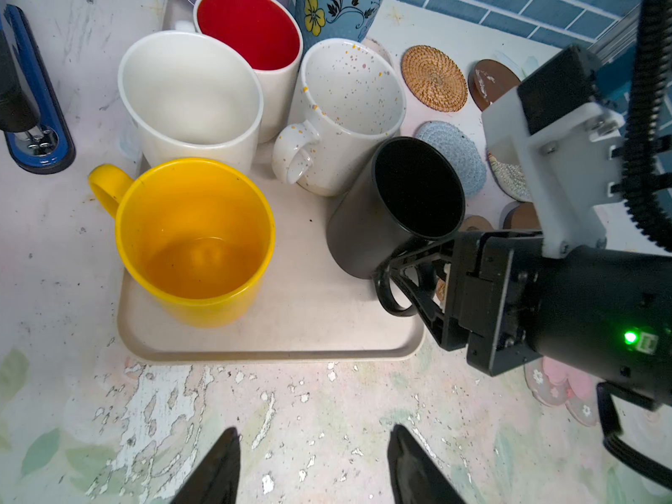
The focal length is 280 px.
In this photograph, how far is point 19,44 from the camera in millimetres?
237

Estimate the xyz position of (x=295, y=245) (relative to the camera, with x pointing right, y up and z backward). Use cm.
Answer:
(-4.1, 0.4, -27.5)

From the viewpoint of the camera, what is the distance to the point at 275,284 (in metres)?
0.256

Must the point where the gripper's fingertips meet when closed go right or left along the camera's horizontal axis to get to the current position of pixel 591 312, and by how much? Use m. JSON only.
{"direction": "right", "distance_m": 0.118}

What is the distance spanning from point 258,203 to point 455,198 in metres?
0.156

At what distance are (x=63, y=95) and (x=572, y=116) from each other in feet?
1.219

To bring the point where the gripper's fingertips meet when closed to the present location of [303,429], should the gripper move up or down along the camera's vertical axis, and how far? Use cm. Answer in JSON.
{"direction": "down", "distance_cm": 8.1}

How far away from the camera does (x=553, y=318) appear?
0.462ft

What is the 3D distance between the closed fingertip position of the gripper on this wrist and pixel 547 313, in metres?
0.126

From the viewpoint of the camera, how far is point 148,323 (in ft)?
0.687

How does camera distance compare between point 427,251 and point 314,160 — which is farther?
point 314,160

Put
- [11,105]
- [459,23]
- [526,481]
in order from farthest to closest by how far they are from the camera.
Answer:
[459,23], [526,481], [11,105]

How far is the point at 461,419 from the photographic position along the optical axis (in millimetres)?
283

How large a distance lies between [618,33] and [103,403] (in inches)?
39.42

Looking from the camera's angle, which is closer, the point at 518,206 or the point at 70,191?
the point at 70,191

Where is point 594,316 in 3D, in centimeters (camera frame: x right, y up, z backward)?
(11.0, -2.6, -12.9)

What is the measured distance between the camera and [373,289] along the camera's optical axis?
29.2 centimetres

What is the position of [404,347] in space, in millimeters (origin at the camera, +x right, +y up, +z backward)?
(67, -91, -285)

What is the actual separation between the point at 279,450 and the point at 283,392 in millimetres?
41

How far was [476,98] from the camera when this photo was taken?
0.460 meters

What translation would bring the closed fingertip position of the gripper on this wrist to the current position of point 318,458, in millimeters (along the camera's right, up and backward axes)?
(-7, -102, -134)

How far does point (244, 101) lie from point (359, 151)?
0.092m

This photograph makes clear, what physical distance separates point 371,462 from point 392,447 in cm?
19.2

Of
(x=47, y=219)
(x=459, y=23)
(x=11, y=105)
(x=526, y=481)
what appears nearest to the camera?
(x=11, y=105)

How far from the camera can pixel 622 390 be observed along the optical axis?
0.414ft

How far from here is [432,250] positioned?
0.631ft

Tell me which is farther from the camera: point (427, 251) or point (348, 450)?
point (348, 450)
